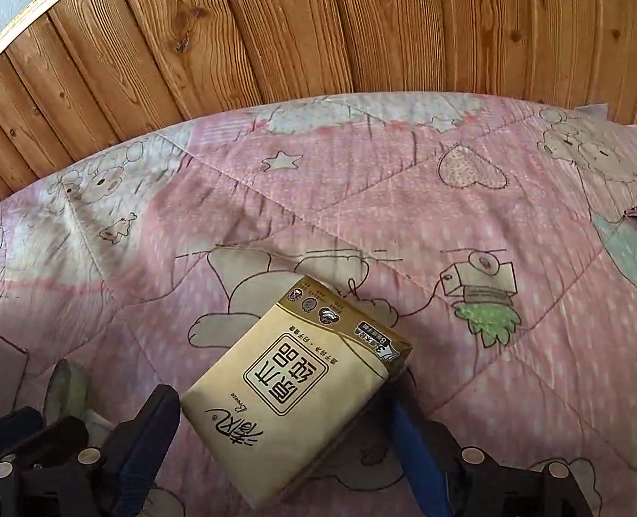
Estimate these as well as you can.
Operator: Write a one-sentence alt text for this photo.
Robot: A robot gripper reaches around a tan packet with Chinese lettering on a pink quilted cover with cartoon drawings, with wooden boards behind.
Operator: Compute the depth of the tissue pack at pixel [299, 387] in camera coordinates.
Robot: 89 mm
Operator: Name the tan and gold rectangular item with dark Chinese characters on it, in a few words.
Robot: A pack of tissues
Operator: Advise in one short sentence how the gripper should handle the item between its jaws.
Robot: Grip it gently by its sides so the soft packet isn't crushed or torn.
